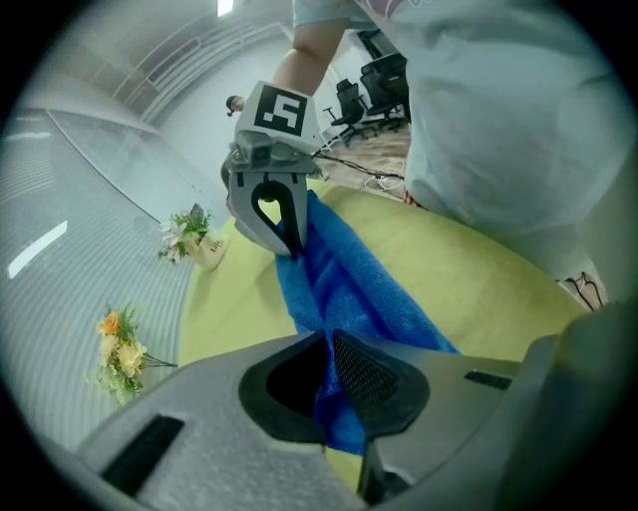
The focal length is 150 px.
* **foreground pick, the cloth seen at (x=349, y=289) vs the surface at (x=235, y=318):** The cloth seen at (x=349, y=289).
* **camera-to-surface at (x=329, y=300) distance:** 14 cm.
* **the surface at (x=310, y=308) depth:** 14 cm.
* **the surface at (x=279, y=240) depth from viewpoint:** 16 cm.
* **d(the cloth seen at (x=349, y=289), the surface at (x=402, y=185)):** 144 cm.
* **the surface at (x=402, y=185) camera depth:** 121 cm.
